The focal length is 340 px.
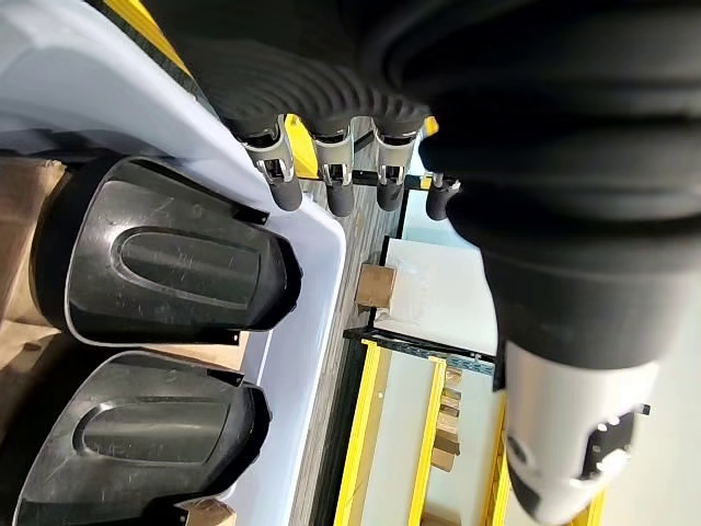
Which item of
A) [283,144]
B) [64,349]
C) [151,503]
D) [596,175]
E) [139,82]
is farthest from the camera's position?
[151,503]

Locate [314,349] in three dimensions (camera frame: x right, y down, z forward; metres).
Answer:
(-0.058, 0.090, 0.463)

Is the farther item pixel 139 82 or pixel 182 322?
pixel 182 322

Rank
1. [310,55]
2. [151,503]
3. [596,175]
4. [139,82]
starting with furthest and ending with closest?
[151,503], [139,82], [310,55], [596,175]

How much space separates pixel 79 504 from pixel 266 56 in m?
0.372

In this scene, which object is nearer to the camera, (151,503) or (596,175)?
(596,175)

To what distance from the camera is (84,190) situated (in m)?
0.230

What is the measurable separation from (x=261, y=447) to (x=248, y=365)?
0.352ft

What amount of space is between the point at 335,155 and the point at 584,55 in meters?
0.118

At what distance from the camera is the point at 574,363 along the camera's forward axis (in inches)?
2.34

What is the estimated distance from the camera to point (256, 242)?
0.417 metres

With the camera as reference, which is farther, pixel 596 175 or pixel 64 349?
pixel 64 349

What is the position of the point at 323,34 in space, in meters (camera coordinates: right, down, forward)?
(-0.006, -0.046, 0.064)

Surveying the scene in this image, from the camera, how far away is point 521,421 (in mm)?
72

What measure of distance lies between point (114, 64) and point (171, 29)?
5.85 inches

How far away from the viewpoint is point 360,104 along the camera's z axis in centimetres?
8.8

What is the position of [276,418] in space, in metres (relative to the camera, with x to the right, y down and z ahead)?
(-0.108, 0.179, 0.455)

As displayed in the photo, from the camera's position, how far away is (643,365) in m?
0.057

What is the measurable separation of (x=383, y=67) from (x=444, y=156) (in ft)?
0.063

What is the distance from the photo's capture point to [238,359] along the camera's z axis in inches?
15.76

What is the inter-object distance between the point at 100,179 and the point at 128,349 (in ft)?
0.418

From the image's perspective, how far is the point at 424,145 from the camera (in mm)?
69

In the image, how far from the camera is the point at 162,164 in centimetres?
27.3
